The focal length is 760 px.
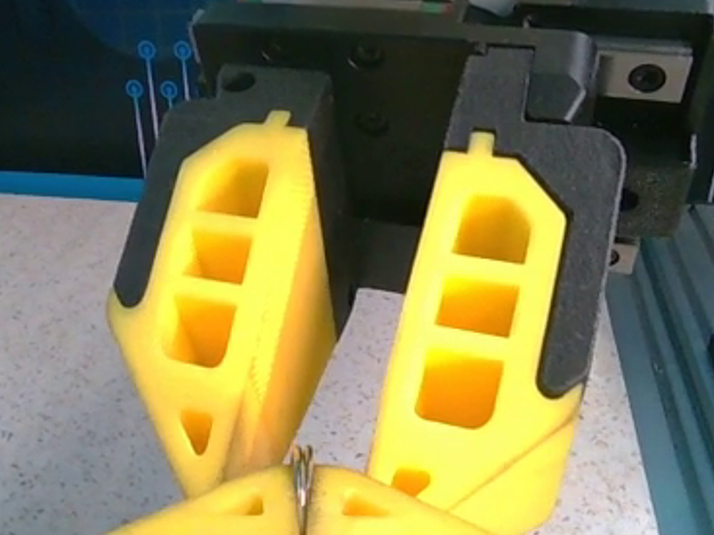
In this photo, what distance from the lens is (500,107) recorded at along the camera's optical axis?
0.379 ft

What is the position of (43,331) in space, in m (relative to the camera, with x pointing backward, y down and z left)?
(-0.522, 0.046, 0.222)

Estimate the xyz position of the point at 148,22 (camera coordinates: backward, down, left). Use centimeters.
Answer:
(-68.7, -23.0, 19.5)

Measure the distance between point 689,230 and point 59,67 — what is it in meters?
0.599

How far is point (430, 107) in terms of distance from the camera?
135 millimetres

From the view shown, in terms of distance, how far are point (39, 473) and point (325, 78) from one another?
0.359 meters

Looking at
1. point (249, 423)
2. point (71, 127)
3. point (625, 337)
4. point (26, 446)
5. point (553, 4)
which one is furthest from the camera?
point (71, 127)

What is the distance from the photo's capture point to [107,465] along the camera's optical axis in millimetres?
414

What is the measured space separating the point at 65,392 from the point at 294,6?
1.295 ft

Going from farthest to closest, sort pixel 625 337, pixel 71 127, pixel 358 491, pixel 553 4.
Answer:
pixel 71 127
pixel 625 337
pixel 553 4
pixel 358 491

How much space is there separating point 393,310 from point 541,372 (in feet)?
1.466

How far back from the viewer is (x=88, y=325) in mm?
529

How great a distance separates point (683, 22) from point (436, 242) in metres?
0.058

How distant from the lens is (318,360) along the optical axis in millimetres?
142

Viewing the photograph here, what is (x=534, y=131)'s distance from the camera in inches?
4.45

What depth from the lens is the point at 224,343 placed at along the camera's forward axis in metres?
0.115

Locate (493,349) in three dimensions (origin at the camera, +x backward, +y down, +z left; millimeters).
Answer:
(-103, 11, -18)

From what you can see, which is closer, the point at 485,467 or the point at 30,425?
the point at 485,467

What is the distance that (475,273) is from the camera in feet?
0.349

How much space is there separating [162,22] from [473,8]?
24.03 inches

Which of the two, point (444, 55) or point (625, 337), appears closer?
point (444, 55)

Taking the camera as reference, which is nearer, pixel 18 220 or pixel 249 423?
pixel 249 423

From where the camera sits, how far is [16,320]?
0.533 metres
